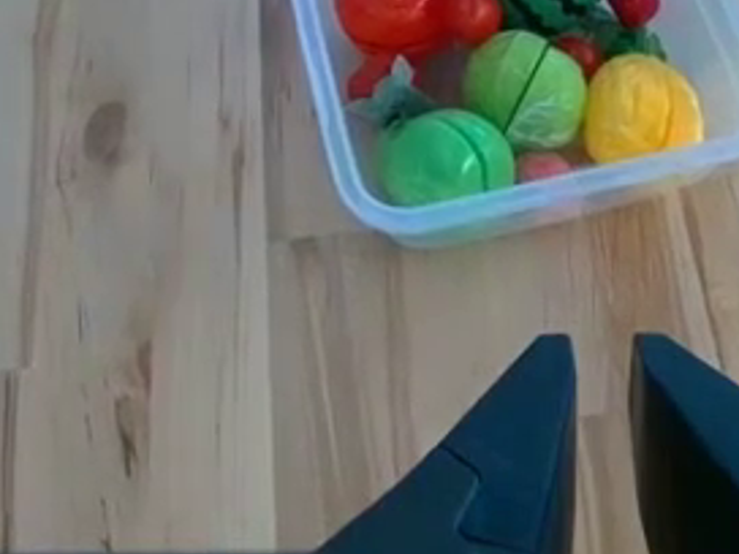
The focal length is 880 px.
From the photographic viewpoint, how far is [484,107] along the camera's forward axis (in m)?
0.367

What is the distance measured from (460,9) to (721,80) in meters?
0.115

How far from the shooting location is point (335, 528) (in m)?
0.343

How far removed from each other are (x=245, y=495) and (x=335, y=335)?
0.071 meters

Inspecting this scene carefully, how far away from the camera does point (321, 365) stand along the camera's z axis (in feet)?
1.209

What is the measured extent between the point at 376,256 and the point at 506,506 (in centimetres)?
32.2

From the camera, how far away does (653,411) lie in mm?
88

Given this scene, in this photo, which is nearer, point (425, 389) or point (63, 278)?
point (425, 389)

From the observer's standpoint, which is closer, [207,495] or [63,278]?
[207,495]

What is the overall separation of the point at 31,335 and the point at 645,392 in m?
0.334

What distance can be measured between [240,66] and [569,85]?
0.161m

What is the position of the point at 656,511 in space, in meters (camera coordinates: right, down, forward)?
(0.030, 0.024, 0.089)

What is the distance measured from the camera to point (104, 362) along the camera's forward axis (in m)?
0.376

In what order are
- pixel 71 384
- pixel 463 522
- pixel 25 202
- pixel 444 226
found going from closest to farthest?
pixel 463 522
pixel 444 226
pixel 71 384
pixel 25 202

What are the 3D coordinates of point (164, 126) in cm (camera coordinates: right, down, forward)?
(-9.2, -7.0, 41.9)

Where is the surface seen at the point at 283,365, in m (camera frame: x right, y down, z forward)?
(-0.033, 0.035, 0.370)

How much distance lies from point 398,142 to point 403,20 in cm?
5.9

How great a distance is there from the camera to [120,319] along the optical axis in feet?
1.257

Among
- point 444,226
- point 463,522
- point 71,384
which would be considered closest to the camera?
point 463,522

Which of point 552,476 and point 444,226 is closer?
point 552,476

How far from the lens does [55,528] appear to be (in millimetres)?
353

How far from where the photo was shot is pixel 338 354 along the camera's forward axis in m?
0.370

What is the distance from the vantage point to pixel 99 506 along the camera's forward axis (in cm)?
35.4
